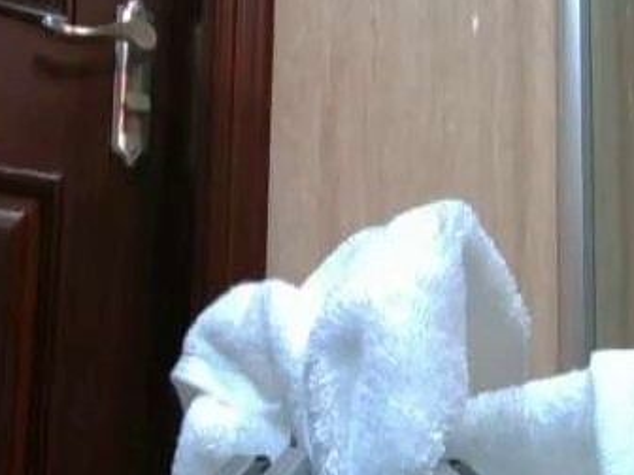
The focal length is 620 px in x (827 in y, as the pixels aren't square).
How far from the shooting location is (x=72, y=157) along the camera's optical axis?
672 millimetres

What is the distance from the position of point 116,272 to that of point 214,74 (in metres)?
0.199

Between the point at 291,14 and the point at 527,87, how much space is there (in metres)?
0.398

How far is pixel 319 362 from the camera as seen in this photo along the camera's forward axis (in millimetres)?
181

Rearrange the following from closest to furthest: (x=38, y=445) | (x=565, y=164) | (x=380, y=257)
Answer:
(x=380, y=257)
(x=38, y=445)
(x=565, y=164)

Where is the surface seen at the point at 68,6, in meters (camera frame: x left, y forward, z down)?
(0.274, 0.681, -0.192)

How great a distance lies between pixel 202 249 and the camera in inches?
24.97

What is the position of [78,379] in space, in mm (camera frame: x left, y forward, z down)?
(256, 660, 114)

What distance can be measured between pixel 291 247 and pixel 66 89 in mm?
278

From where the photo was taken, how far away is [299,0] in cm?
71.8

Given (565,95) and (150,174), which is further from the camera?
(565,95)

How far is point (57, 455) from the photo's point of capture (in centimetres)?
64.6

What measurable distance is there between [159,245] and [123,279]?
48 mm

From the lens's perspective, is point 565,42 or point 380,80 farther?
point 565,42

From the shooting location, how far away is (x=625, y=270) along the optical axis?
857 millimetres

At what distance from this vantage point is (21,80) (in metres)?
0.651

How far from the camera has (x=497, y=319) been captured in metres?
0.204

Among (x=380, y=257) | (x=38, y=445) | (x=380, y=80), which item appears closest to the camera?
(x=380, y=257)

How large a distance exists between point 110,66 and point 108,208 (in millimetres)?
121

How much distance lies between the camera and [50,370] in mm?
647

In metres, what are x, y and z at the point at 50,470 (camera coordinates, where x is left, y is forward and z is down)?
(0.279, 0.641, 0.183)

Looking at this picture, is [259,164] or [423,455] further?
[259,164]

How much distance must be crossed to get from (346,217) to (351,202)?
0.017m
